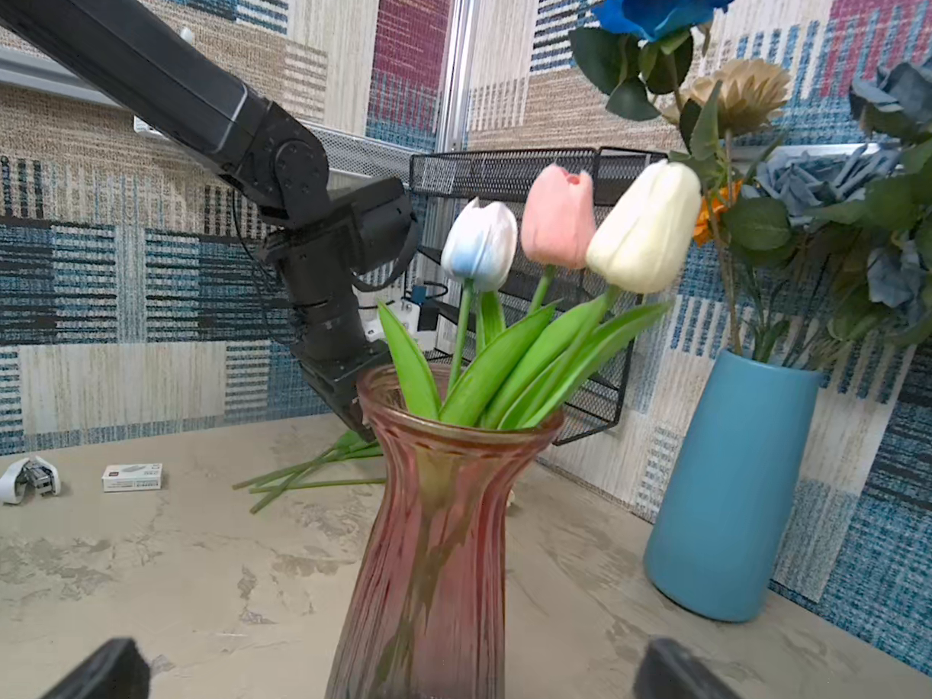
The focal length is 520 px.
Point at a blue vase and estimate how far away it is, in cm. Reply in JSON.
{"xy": [732, 484], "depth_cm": 42.7}
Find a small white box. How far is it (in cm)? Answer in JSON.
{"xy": [127, 477], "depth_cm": 55.5}
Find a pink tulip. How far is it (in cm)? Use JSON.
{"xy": [560, 226], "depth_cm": 23.9}
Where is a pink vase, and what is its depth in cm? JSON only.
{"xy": [417, 690], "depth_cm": 25.0}
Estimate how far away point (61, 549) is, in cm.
45.3
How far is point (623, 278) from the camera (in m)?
0.200
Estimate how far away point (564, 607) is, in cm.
45.4
